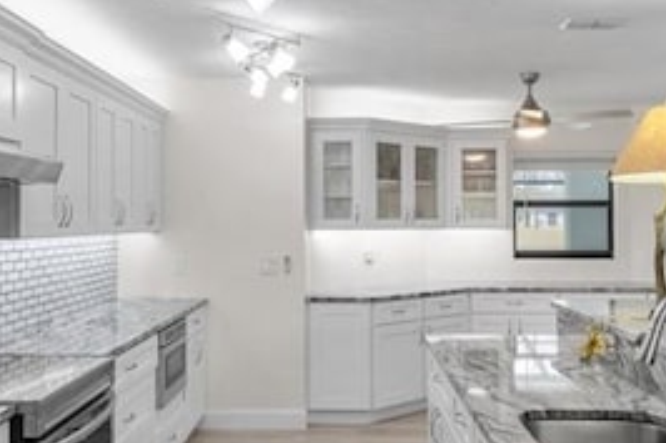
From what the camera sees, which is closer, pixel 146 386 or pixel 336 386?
pixel 146 386

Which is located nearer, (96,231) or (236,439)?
(96,231)

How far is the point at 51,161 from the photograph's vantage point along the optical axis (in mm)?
3148

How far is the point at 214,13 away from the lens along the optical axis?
384cm

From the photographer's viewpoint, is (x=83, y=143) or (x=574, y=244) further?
(x=574, y=244)

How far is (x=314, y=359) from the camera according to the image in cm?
557

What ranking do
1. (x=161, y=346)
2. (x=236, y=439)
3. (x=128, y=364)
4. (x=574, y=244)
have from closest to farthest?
(x=128, y=364) → (x=161, y=346) → (x=236, y=439) → (x=574, y=244)

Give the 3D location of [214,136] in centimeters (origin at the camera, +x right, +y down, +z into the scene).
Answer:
(-87, -61, 545)

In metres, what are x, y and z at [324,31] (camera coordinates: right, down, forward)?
(-0.06, -1.06, 4.23)

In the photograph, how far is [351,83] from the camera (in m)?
5.77

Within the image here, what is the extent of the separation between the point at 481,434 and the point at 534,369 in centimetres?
93

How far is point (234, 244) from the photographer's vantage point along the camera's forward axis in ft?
17.9

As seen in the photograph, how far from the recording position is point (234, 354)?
5.47 meters

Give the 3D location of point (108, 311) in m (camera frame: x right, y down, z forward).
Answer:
(-1.38, 0.55, 4.59)

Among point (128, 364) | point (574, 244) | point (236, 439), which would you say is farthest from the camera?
point (574, 244)

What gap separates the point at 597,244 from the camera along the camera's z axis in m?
6.96

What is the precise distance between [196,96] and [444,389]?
326 cm

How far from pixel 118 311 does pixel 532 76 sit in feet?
10.7

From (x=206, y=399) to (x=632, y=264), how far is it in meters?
3.95

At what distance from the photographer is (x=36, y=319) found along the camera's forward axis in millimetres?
3791

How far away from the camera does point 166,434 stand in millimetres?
4275

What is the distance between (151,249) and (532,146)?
357 centimetres

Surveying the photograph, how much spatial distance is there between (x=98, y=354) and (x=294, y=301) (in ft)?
8.24
